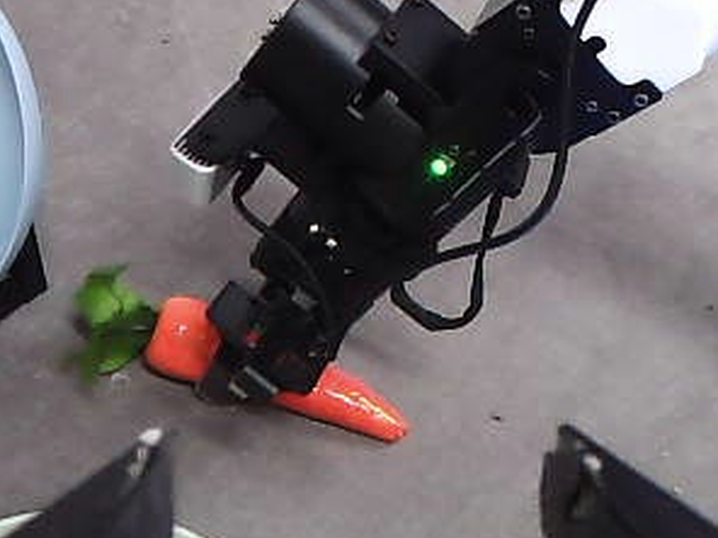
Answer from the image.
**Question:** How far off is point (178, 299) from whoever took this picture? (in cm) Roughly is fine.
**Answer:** About 57 cm from the camera.

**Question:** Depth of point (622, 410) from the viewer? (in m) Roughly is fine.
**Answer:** It's about 0.58 m away.

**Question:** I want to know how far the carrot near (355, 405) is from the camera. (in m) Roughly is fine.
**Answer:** 0.55 m from the camera.

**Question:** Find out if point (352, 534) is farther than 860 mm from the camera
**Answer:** nope

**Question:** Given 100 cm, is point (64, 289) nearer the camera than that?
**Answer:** yep

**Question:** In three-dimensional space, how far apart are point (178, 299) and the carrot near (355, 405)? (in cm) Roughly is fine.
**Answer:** Approximately 11 cm.

